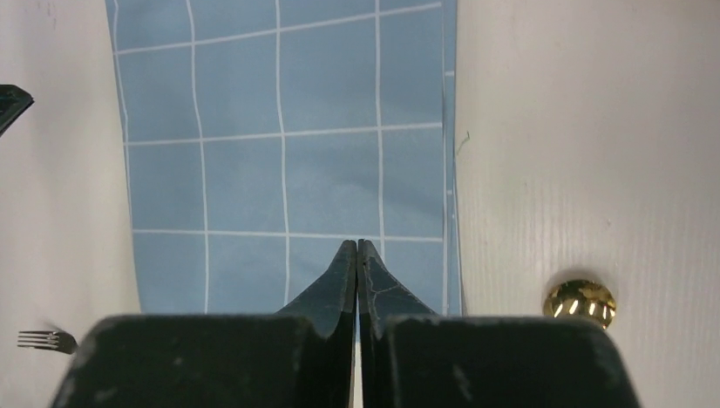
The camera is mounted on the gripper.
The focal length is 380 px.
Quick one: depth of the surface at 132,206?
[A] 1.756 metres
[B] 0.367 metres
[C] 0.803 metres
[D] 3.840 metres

[B] 0.367 metres

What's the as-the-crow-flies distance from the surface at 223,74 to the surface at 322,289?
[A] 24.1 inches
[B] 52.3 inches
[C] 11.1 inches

[C] 11.1 inches

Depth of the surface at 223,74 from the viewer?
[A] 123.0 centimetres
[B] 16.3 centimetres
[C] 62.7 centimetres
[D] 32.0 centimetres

[D] 32.0 centimetres

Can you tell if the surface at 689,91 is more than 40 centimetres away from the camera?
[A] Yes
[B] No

[B] No

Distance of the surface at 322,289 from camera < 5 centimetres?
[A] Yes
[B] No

[B] No

